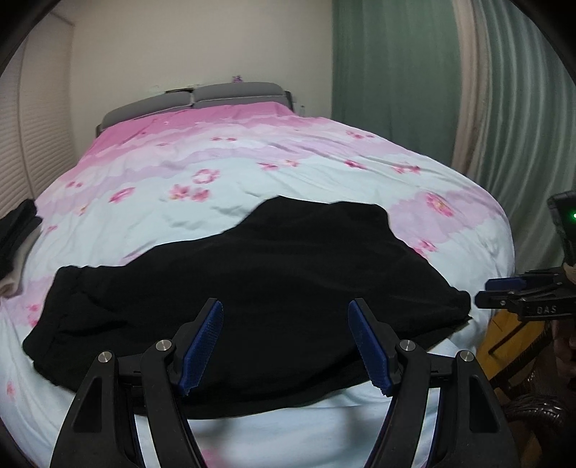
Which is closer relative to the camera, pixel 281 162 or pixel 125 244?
pixel 125 244

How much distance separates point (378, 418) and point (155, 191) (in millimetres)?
512

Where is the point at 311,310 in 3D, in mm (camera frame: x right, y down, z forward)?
(27, 67, 217)

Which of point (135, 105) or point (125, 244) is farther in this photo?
point (135, 105)

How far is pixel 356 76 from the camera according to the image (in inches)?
64.59

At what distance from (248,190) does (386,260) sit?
270mm

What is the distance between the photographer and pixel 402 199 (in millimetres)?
426

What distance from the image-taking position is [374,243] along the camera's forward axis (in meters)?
0.319

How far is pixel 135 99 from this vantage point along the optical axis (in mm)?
1454

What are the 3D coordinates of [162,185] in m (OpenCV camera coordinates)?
(-0.272, -0.131, 0.425)

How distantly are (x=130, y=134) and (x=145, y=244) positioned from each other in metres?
1.337

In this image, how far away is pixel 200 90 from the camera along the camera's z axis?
1592 mm

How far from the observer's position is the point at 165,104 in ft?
4.747

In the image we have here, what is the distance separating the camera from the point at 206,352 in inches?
3.40

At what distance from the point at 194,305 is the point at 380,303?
20.5cm

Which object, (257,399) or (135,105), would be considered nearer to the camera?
(257,399)

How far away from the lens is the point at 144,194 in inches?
15.31

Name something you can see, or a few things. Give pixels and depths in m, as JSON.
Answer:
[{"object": "black pants", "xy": [252, 288], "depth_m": 0.241}]
